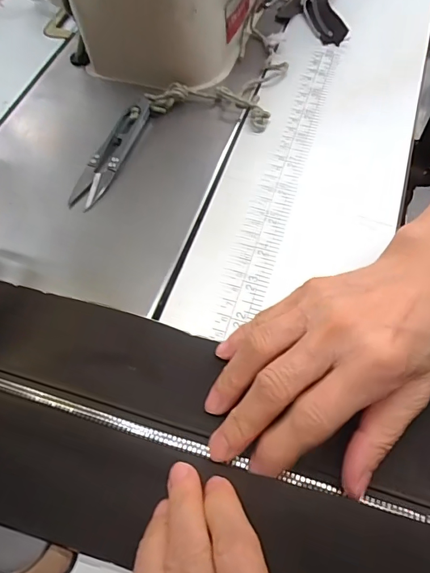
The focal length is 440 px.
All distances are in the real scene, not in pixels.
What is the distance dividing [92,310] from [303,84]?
0.242 metres

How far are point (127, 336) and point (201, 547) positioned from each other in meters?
0.112

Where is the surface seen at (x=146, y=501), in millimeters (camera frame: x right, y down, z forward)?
(-32, 98, 204)

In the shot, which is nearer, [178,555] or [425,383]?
[178,555]

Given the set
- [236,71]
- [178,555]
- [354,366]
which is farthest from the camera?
[236,71]

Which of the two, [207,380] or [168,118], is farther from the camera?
[168,118]

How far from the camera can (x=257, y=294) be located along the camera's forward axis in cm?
25.9

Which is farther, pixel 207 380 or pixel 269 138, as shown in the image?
pixel 269 138

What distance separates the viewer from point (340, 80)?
1.151ft

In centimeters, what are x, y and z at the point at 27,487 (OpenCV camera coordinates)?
(-8.8, 9.5, 21.0)

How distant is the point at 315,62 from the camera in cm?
36.2

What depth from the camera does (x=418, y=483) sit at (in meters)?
0.207

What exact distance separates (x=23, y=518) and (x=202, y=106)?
293mm

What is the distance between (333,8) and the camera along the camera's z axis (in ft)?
1.210

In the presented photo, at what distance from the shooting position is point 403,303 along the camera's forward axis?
20.3 cm

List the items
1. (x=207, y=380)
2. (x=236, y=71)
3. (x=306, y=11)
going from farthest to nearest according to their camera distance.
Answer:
(x=306, y=11) > (x=236, y=71) > (x=207, y=380)

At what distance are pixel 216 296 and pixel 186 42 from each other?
0.647 ft

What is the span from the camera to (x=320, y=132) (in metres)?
0.322

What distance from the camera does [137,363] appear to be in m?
0.236

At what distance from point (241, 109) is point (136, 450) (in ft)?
0.831

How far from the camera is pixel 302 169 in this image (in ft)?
1.001

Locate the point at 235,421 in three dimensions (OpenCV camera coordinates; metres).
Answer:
(0.010, 0.062, 0.205)
